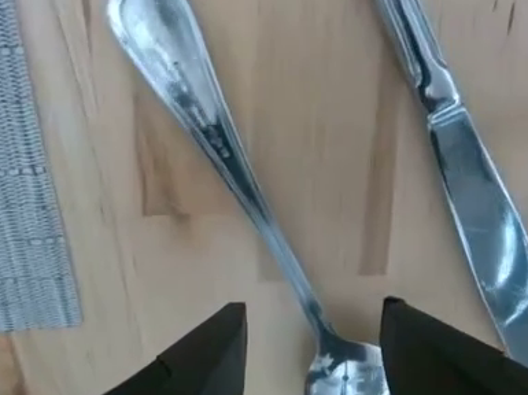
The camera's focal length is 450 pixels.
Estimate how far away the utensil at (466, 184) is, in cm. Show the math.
Physical size ≈ 1.7 cm
Opposite edges: (446, 192), (498, 172)
Size in the image = √((498 − 446)² + (192 − 172)²) = 56 px
Depth = focal length × physical size ÷ size in the image = 450 × 1.7 ÷ 56 = 13.7 cm
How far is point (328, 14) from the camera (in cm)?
12.3
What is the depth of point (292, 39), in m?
0.125
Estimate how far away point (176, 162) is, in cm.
13.5
